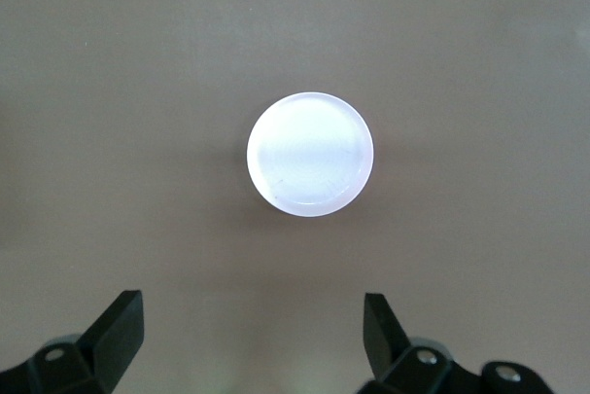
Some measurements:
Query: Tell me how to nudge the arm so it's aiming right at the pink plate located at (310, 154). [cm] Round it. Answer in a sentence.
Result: The offset is 6 cm right and 3 cm up.
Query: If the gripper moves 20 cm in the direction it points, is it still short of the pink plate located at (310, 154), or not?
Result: Yes.
